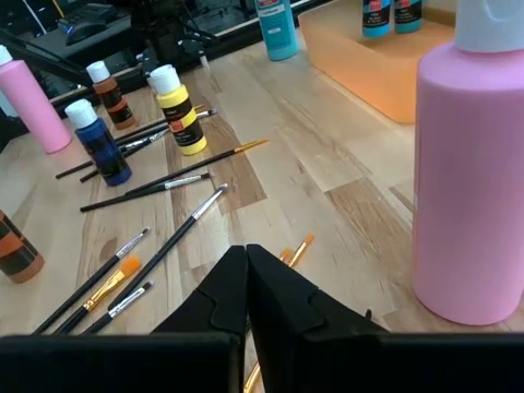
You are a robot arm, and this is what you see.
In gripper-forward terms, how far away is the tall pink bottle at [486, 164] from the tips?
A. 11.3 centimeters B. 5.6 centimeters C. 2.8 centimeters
C
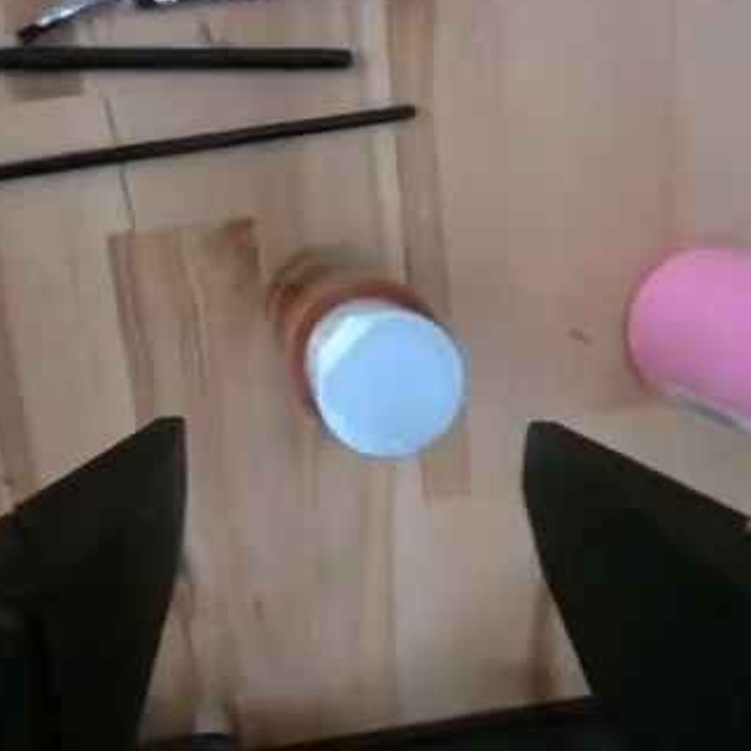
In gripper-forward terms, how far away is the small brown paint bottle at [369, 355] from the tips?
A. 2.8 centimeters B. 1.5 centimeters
A
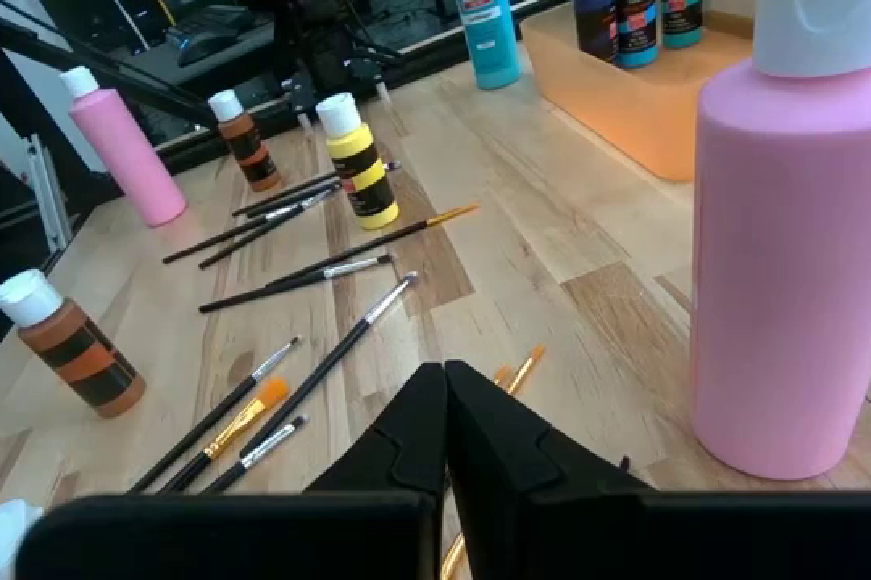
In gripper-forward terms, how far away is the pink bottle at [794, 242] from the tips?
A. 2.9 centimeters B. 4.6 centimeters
A
